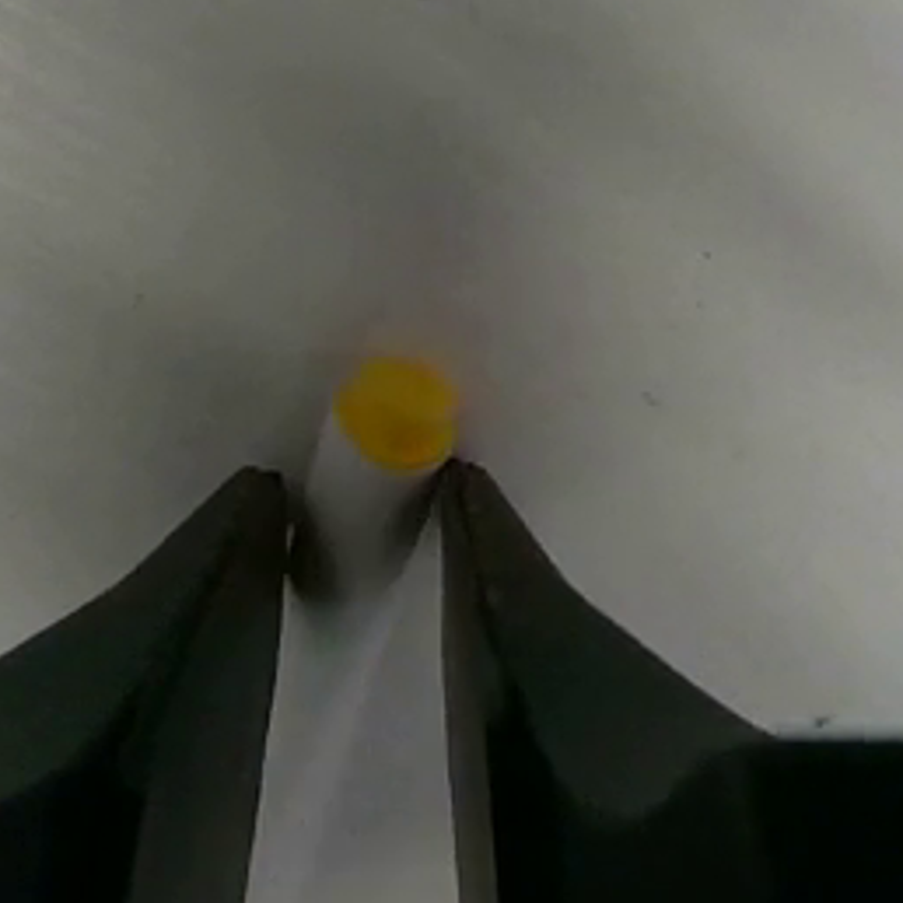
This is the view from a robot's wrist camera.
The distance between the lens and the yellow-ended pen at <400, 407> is 14.1 centimeters.
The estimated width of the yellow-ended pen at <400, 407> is 1.2 centimeters.
